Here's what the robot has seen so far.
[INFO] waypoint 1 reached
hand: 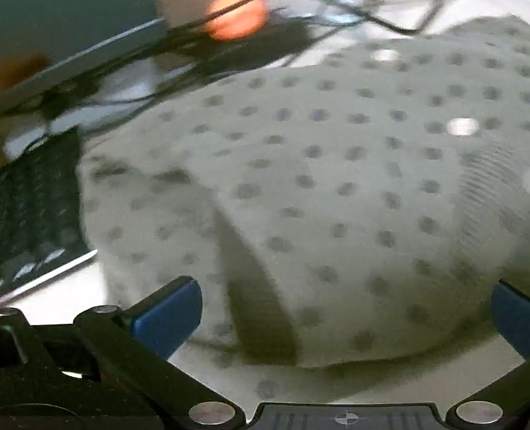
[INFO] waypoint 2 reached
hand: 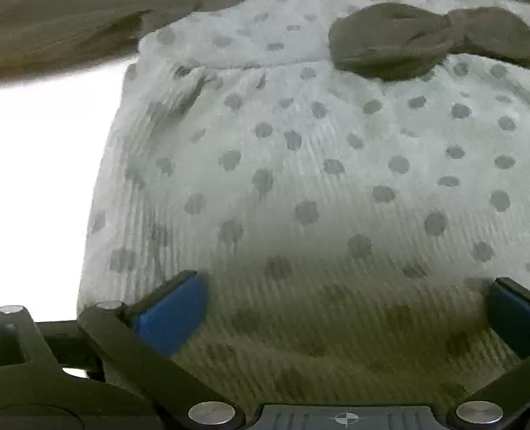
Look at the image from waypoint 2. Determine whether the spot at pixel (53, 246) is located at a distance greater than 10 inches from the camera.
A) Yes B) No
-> B
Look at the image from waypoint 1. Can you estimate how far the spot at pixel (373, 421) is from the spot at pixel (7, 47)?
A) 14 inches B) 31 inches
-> A
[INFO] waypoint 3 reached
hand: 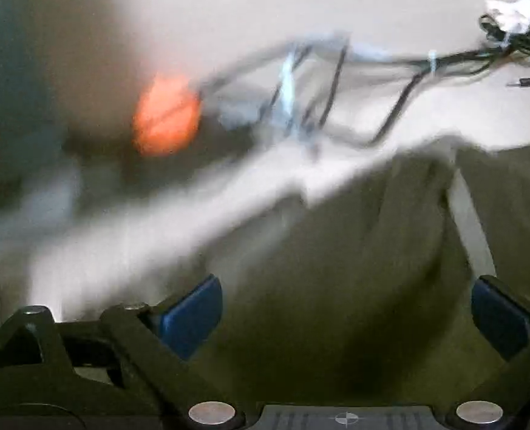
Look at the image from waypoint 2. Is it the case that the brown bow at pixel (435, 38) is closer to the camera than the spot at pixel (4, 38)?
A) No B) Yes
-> A
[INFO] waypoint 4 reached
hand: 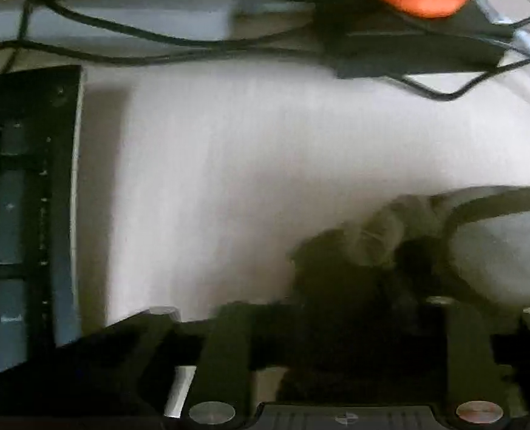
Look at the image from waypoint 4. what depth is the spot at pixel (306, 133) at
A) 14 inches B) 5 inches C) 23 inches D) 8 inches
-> D
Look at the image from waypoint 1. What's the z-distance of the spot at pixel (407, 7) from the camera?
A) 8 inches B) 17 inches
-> B
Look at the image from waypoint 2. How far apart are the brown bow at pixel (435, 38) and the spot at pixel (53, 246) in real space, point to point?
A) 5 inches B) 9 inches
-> B
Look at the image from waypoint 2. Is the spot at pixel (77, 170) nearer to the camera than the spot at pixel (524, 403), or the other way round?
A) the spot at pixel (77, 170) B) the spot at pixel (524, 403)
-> B
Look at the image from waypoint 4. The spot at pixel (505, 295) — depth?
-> 6 inches
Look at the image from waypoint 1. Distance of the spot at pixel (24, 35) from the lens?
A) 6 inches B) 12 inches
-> B
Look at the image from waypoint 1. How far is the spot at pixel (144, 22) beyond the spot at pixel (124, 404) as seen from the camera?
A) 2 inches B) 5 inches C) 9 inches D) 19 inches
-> C
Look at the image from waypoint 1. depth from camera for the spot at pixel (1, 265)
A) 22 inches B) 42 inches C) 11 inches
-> C
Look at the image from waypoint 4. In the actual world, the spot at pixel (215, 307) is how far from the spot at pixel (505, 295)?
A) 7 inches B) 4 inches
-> B
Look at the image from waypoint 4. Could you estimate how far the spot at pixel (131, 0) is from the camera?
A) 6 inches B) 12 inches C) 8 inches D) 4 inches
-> C
